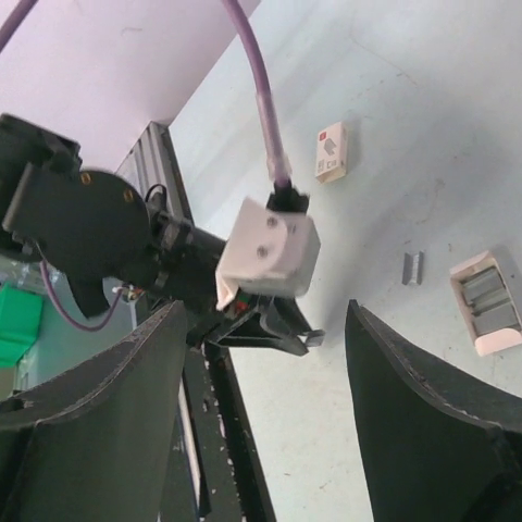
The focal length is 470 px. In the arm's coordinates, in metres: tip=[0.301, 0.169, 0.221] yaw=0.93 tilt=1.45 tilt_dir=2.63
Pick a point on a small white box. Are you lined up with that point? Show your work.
Small white box: at (331, 138)
Where the gripper would land if lowered vertically: (513, 409)
Error right in the image ≈ -0.102 m
Error up in the image ≈ 0.272 m
Image right, in the arm's axes = (cos(yaw), sin(yaw)) = (cos(0.93), sin(0.93)) = (0.598, 0.802)
Image up, in the arm's axes = (-sin(yaw), cos(yaw)) = (-0.802, 0.598)
Move = error right × image right + error up × image up = -0.102 × (0.598, 0.802) + 0.272 × (-0.802, 0.598) = (-0.279, 0.081) m
New position = tip + move = (0.301, 0.169) + (-0.279, 0.081) = (0.022, 0.250) m
Distance to move = √((-0.279)² + 0.081²) = 0.291 m
Lined up (within 0.02 m)? 0.291 ≥ 0.02, so no
